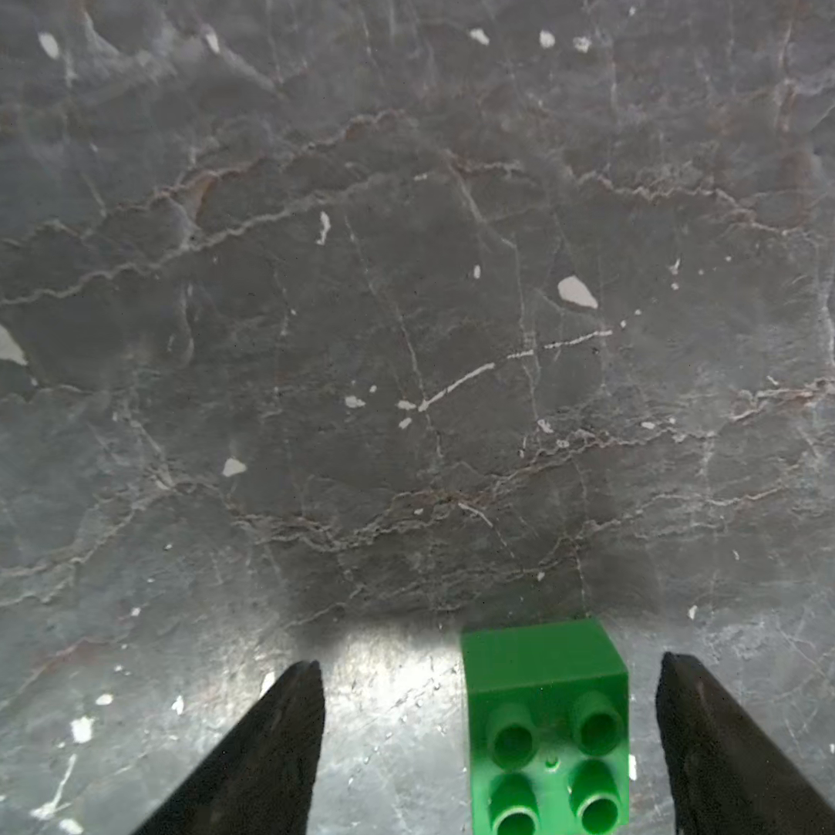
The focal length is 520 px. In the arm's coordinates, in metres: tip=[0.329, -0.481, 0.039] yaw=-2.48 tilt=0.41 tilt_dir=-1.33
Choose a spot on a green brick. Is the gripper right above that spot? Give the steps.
Green brick: pixel (547, 675)
Spot straight below the gripper: (492, 694)
Offset right in the picture: about 0.009 m
Offset up in the picture: about 0.004 m
Picture right, in the arm's axes = (cos(yaw), sin(yaw)) = (cos(-2.48), sin(-2.48)) = (-0.789, -0.614)
Picture up, in the arm's axes = (-sin(yaw), cos(yaw)) = (0.614, -0.789)
Move = offset right * picture right + offset up * picture up = 0.009 * (-0.789, -0.614) + 0.004 * (0.614, -0.789) = (-0.005, -0.009) m
Goal = tip + move = (0.329, -0.481) + (-0.005, -0.009) = (0.324, -0.490) m
Distance to move = sqrt((-0.005)^2 + (-0.009)^2) = 0.010 m
Lined up (within 0.02 m)? 0.010 < 0.02, so yes
